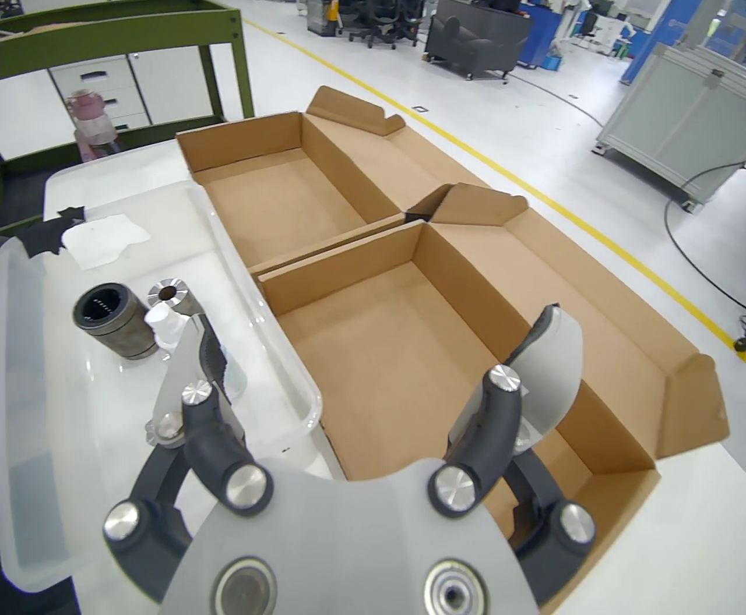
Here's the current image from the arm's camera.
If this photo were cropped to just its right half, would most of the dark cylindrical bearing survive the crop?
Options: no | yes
no
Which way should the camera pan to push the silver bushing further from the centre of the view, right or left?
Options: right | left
right
